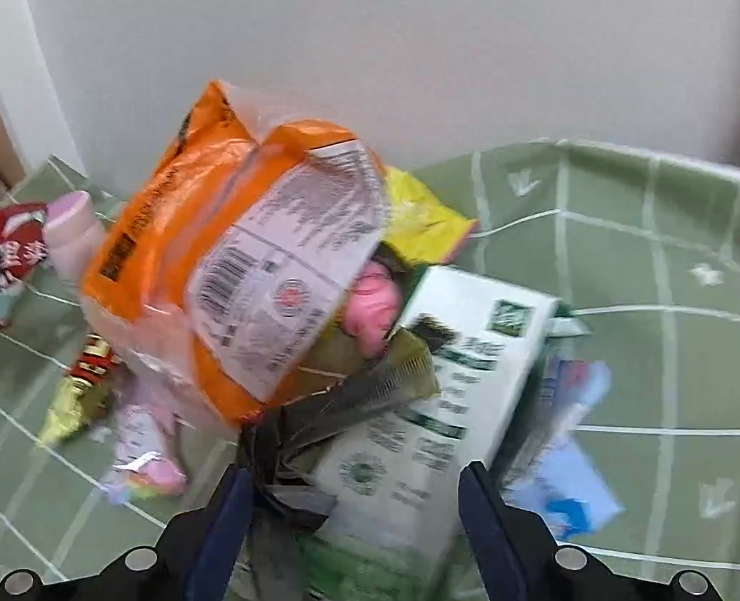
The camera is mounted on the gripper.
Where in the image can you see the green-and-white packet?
(426, 441)
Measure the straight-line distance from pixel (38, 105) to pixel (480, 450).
Just about 0.451 meters.
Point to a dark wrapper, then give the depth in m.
(283, 455), 0.140 meters
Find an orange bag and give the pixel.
(227, 255)
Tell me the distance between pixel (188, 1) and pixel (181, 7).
My estimate is 0.008 meters.
